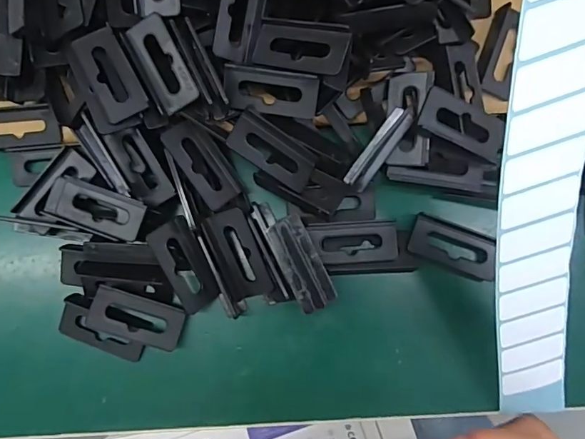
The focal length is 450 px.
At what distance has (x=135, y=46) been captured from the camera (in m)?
0.22

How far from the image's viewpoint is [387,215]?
0.25m

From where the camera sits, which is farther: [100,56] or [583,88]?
[100,56]

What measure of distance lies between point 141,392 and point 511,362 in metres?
0.19

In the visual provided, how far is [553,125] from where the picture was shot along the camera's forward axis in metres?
0.15

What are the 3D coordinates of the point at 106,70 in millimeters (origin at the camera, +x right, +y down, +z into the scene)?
(-93, -75, 219)

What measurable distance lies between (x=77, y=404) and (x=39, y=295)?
6.2 cm

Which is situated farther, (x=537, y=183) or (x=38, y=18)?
(x=38, y=18)

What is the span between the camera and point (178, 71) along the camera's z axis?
0.22 m

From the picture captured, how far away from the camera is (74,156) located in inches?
9.50

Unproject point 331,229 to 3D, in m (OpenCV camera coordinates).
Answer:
(0.020, 0.005, 0.245)

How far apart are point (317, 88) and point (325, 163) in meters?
0.04

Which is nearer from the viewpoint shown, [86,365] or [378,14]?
[378,14]

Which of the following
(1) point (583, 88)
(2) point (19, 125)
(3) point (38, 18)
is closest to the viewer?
(1) point (583, 88)

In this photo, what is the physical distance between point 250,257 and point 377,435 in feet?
0.72

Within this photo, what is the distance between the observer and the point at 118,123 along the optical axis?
0.22m

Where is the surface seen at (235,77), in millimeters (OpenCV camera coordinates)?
(-29, -71, 223)

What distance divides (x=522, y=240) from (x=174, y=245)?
0.514ft

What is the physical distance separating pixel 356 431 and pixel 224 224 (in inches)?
8.93

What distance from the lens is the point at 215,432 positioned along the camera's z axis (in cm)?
36.2

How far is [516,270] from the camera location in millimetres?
193

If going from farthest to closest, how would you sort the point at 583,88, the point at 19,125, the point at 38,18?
the point at 19,125 → the point at 38,18 → the point at 583,88

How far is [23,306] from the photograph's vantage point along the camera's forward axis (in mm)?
246
